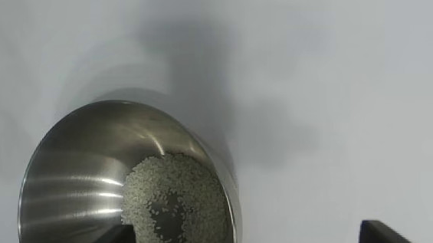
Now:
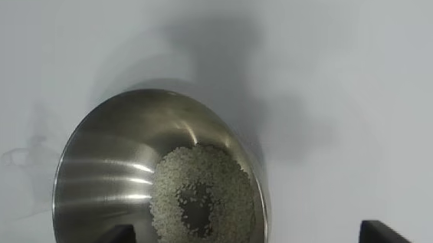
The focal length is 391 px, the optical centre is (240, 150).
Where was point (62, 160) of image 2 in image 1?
[25, 180]
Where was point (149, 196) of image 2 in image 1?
[120, 209]
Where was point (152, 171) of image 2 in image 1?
[121, 184]
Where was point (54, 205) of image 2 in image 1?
[20, 226]
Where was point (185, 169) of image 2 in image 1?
[156, 179]
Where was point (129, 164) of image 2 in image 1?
[97, 178]
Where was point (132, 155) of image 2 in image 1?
[100, 169]
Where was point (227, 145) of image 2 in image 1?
[197, 152]
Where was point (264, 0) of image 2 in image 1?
[224, 8]
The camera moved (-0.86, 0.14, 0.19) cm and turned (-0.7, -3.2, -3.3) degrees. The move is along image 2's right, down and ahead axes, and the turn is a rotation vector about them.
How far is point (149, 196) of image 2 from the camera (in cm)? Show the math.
Match in image 1: (120, 209)
Lens distortion: small
With the camera's turn undone = (120, 209) rotated by (0.7, 3.2, 3.3) degrees = (141, 197)
Disparity in x = 141 - 149 = -8 px, too small to triangulate
Depth: about 40.3 cm
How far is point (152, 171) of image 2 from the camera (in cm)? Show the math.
Match in image 1: (121, 184)
Lens distortion: small
With the camera's turn undone = (121, 184) rotated by (0.7, 3.2, 3.3) degrees = (143, 173)
Disparity in x = 143 - 152 = -9 px, too small to triangulate
Depth: about 40.0 cm
